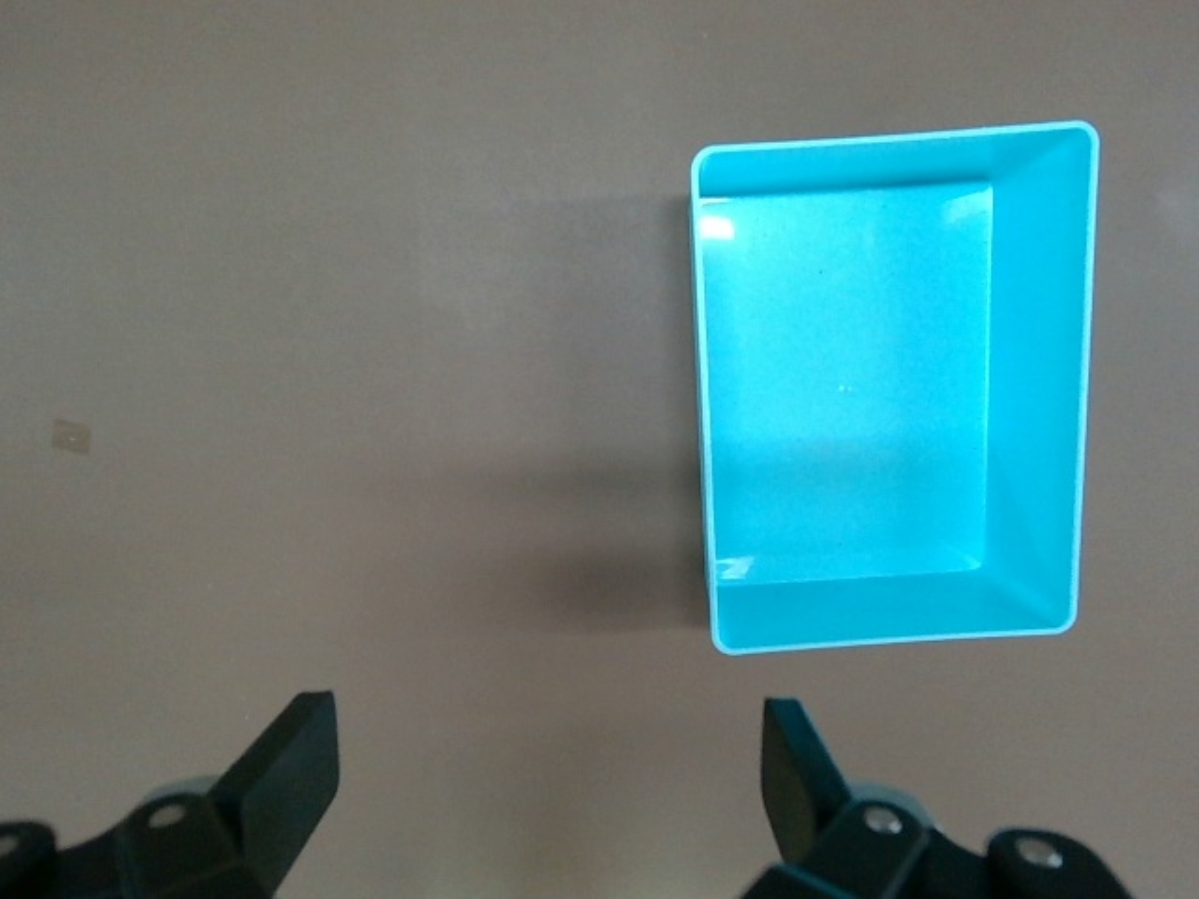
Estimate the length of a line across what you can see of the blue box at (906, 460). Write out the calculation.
Actual size: about 31.9 cm
Opposite edges: (891, 138), (915, 639)
Size in the image = sqrt((915 - 891)^2 + (639 - 138)^2) = 502 px
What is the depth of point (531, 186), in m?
0.532
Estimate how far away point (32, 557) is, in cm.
57.7
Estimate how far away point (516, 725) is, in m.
0.594
